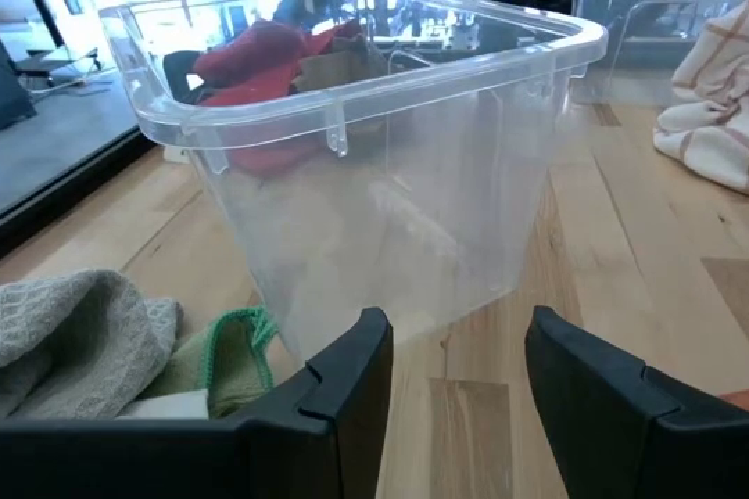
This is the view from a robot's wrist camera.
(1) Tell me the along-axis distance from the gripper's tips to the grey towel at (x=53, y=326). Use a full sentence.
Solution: Counting only the direction the gripper points, the grey towel at (x=53, y=326) is ahead of the jaw tips by 6 cm.
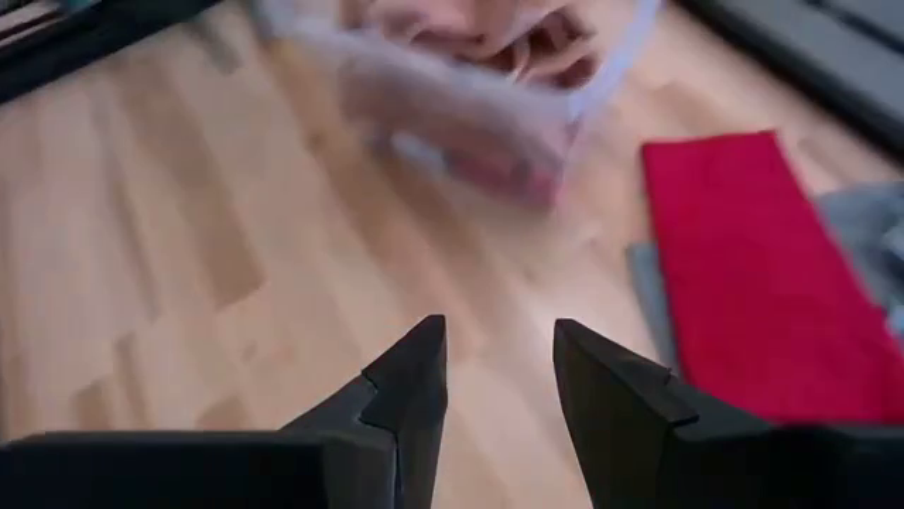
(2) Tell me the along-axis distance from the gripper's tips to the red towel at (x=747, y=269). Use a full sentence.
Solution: Counting only the direction the gripper points, the red towel is ahead of the jaw tips by 21 cm.
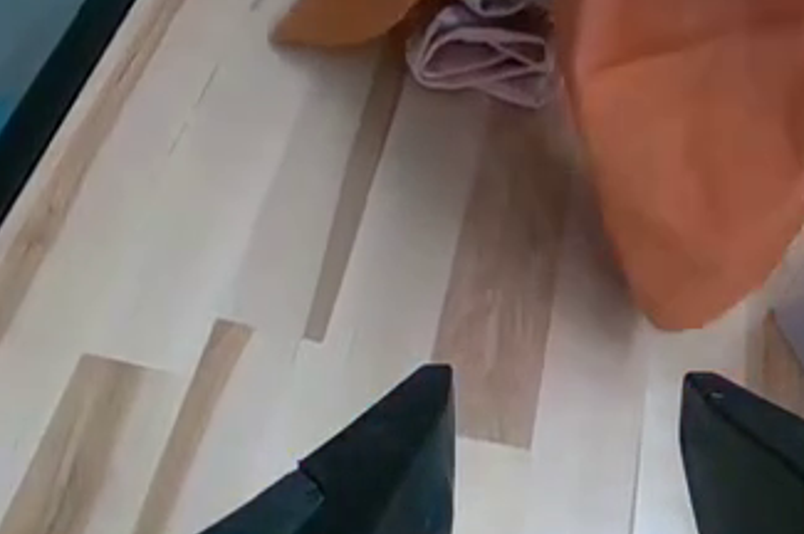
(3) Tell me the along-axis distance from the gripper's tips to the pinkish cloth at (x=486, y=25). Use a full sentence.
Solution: Counting only the direction the gripper points, the pinkish cloth at (x=486, y=25) is ahead of the jaw tips by 30 cm.
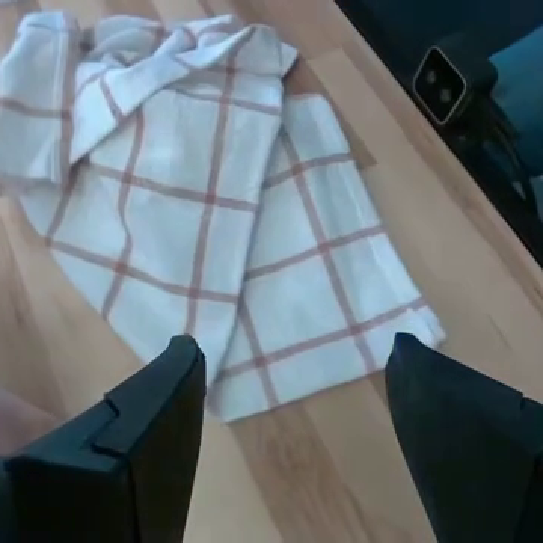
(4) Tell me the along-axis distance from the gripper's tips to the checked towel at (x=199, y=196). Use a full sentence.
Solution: Counting only the direction the gripper points, the checked towel at (x=199, y=196) is ahead of the jaw tips by 26 cm.
